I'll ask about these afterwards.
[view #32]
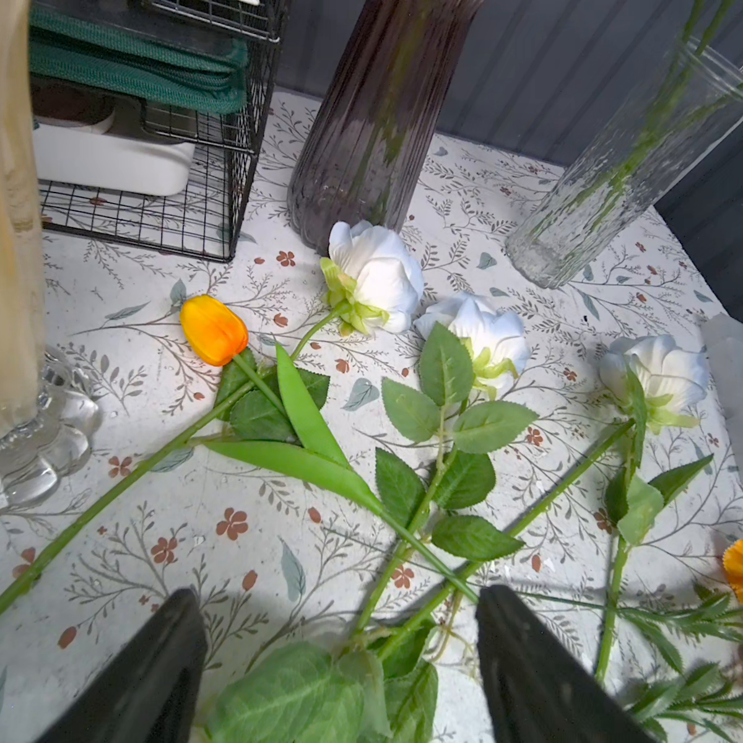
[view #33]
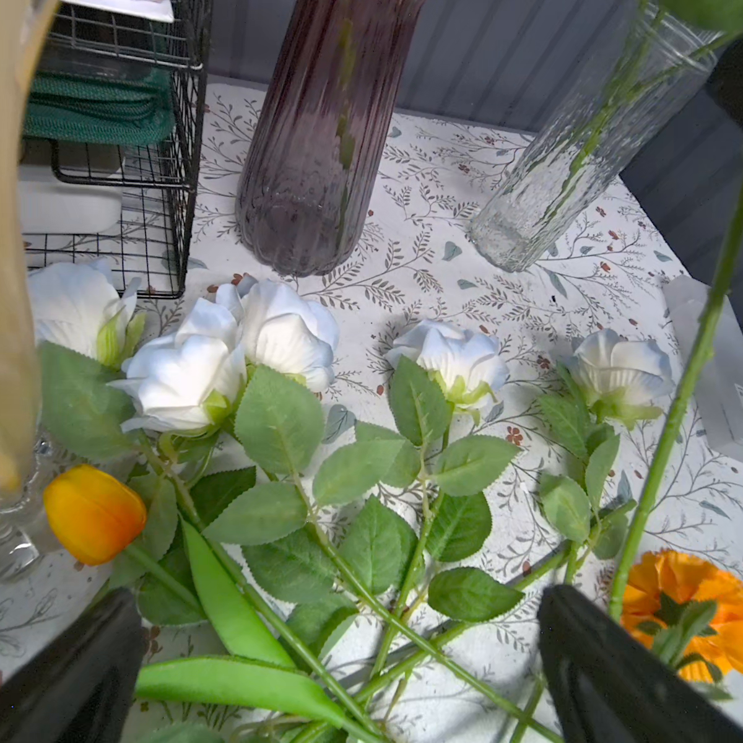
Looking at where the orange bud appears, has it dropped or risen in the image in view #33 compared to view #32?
dropped
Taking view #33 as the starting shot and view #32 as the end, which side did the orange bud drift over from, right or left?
left
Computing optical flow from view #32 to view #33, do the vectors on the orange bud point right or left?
left
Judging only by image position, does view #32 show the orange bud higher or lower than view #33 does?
higher
